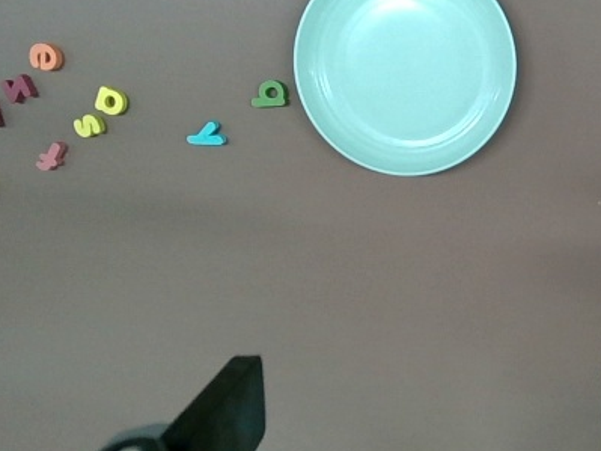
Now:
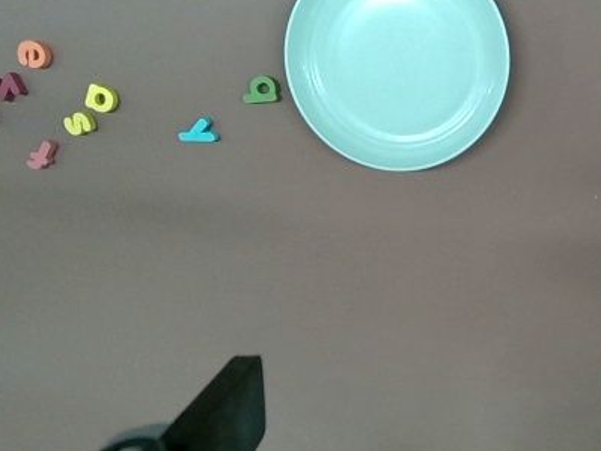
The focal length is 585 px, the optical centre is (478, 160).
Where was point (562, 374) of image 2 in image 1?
[564, 379]
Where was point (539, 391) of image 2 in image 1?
[542, 395]
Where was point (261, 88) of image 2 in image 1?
[269, 92]
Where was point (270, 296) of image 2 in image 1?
[275, 298]
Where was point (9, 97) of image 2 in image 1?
[20, 99]
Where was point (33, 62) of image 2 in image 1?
[45, 65]
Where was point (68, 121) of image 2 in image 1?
[78, 123]
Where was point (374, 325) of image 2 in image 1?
[378, 328]
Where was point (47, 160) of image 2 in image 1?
[56, 162]
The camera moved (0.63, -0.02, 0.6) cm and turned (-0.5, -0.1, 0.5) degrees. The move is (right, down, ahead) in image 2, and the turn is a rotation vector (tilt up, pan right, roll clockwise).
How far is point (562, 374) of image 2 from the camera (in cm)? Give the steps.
Same point in image 1: (564, 379)
Lens distortion: small
Corrected for the turn = (564, 379) rotated by (0.5, 0.1, -0.5) degrees = (567, 372)
Shift in x = 567 - 562 = 5 px, too small to triangulate
Depth by eye: about 60.9 cm
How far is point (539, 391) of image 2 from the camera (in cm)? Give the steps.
Same point in image 1: (542, 395)
Lens distortion: small
Corrected for the turn = (542, 395) rotated by (0.5, 0.1, -0.5) degrees = (545, 389)
Shift in x = 545 - 539 = 6 px, too small to triangulate
Depth by eye: about 61.4 cm
